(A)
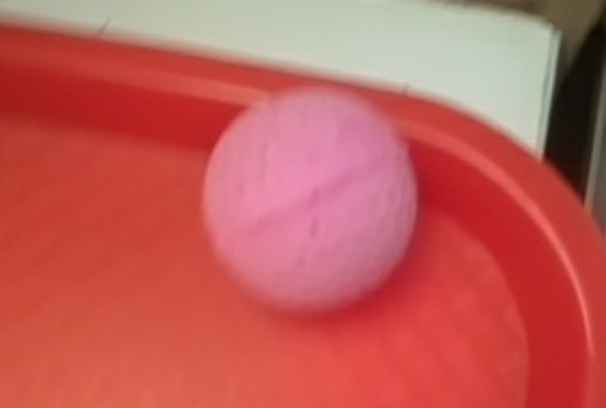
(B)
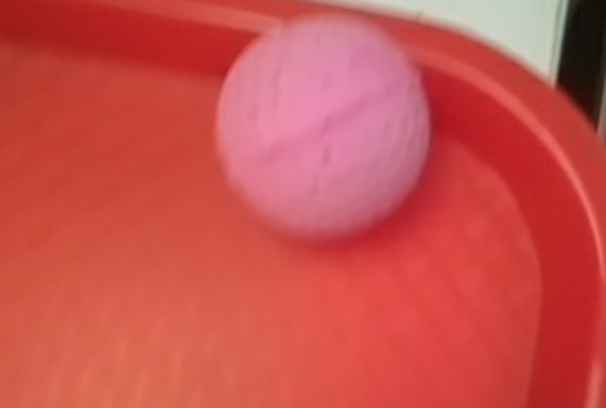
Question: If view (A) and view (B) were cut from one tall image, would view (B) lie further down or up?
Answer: down

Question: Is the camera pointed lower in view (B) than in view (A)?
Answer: yes

